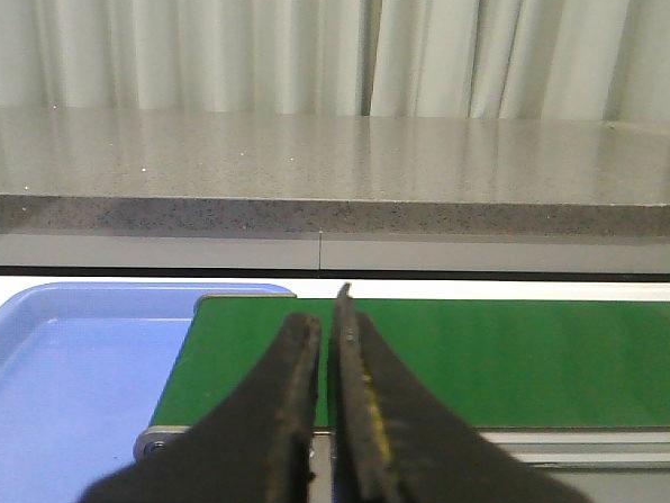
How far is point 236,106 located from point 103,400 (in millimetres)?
818

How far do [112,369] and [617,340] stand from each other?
38.4 cm

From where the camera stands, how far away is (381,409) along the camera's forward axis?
76 millimetres

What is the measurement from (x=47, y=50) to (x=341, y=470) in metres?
1.209

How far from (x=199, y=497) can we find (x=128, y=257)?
59.9 cm

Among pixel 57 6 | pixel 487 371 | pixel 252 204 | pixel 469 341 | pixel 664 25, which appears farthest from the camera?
pixel 664 25

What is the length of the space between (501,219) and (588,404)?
312 millimetres

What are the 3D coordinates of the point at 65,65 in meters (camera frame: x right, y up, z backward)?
(-0.532, 0.367, -1.075)

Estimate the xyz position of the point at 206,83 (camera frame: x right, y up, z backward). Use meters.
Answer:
(-0.263, 0.342, -1.110)

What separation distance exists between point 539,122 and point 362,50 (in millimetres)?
391

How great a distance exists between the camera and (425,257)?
0.629m

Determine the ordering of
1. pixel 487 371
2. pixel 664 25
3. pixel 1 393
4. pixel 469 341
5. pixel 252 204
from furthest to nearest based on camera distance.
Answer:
pixel 664 25 → pixel 252 204 → pixel 1 393 → pixel 469 341 → pixel 487 371

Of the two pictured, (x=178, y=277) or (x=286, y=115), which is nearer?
(x=178, y=277)

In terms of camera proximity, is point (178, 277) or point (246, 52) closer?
point (178, 277)

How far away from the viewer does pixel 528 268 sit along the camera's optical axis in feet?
2.099

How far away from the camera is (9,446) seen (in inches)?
14.86

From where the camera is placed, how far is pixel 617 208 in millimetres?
611

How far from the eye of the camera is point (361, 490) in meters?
0.071

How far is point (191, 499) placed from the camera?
0.057m

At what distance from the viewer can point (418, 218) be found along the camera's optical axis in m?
0.609

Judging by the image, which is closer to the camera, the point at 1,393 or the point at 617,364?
the point at 617,364

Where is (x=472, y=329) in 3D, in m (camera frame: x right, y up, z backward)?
(0.099, -0.055, -0.402)

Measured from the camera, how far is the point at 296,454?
0.246ft
